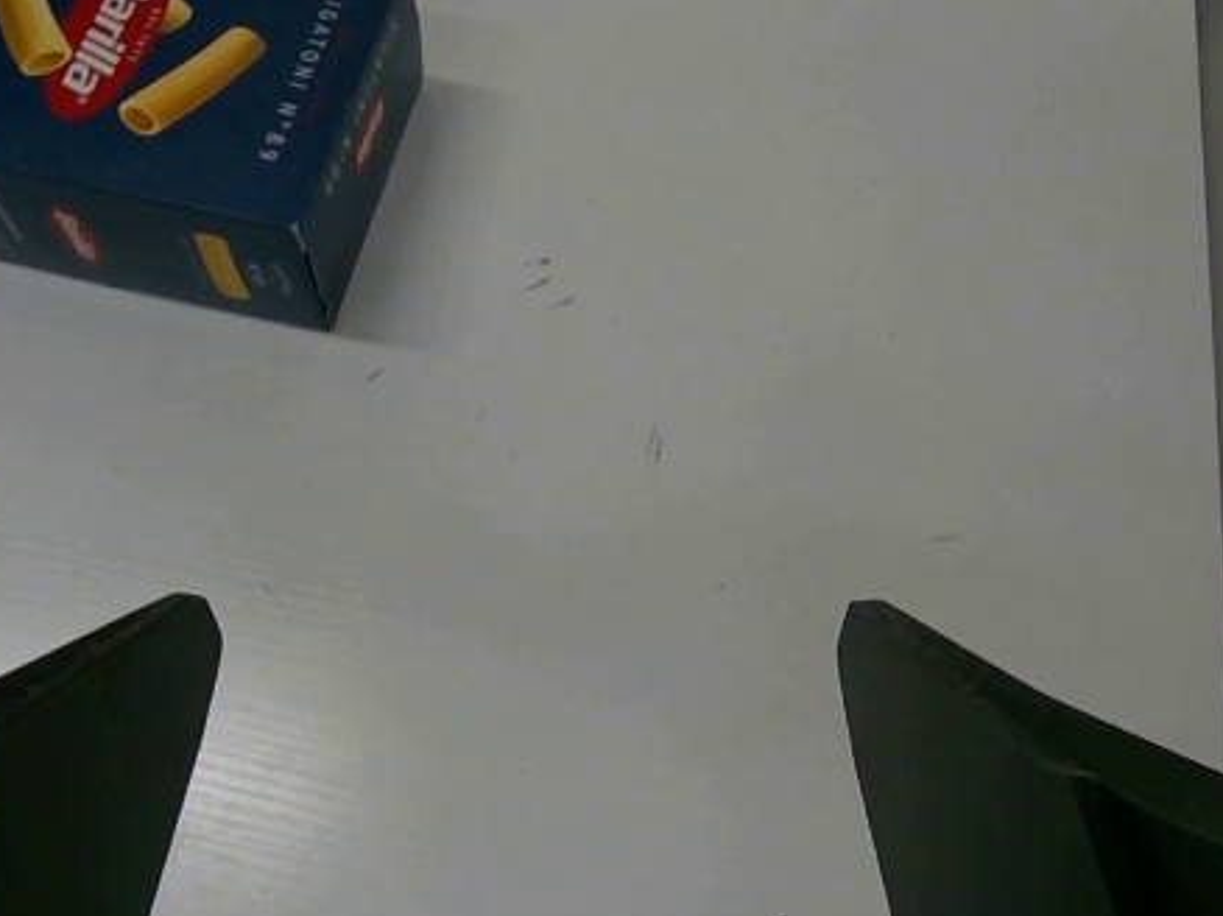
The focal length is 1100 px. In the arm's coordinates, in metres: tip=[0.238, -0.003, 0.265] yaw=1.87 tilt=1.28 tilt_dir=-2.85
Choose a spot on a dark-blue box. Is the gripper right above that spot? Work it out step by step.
Dark-blue box: pixel (104, 90)
Where the gripper would land: (528, 824)
Gap right in the image ≈ -0.163 m
Gap up in the image ≈ 0.250 m
Image right, in the arm's axes = (cos(yaw), sin(yaw)) = (cos(1.87), sin(1.87)) = (-0.295, 0.956)
Image up, in the arm's axes = (-sin(yaw), cos(yaw)) = (-0.956, -0.295)
Move = gap right × image right + gap up × image up = -0.163 × (-0.295, 0.956) + 0.250 × (-0.956, -0.295) = (-0.191, -0.230) m
Goal = tip + move = (0.238, -0.003) + (-0.191, -0.230) = (0.047, -0.233) m
Distance to move = √((-0.191)² + (-0.230)²) = 0.299 m
Lined up (within 0.02 m)? 0.299 ≥ 0.02, so no
